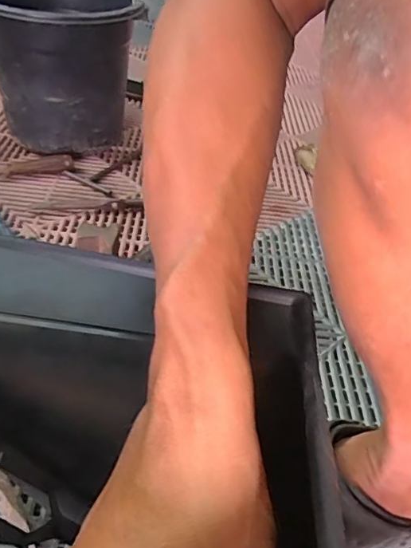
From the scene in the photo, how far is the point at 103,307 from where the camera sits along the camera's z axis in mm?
268

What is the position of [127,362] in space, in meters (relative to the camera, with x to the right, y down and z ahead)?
(-0.041, 0.046, 0.260)

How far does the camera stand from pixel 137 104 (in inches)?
43.46

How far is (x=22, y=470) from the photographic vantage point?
9.95 inches

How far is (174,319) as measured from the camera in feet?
0.64

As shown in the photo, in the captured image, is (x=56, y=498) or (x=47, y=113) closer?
(x=56, y=498)

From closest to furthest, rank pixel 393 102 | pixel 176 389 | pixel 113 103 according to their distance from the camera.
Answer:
1. pixel 393 102
2. pixel 176 389
3. pixel 113 103

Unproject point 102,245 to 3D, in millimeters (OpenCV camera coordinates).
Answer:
(-129, -36, 622)

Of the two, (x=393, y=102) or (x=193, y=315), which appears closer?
(x=393, y=102)

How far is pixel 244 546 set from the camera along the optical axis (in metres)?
0.17

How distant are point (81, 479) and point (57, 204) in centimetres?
56.1

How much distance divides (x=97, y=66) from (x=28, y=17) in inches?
5.15

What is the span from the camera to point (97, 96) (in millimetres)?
835

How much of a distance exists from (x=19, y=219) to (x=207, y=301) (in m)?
0.60

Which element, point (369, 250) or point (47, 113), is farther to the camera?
point (47, 113)

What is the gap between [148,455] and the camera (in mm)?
181

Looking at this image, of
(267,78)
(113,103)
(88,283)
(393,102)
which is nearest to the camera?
(393,102)

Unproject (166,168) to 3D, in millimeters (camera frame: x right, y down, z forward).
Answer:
(-18, -48, 227)

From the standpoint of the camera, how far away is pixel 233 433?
0.18 meters

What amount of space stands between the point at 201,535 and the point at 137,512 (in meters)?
0.02

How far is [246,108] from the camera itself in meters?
0.23

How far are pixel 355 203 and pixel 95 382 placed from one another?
0.16 m
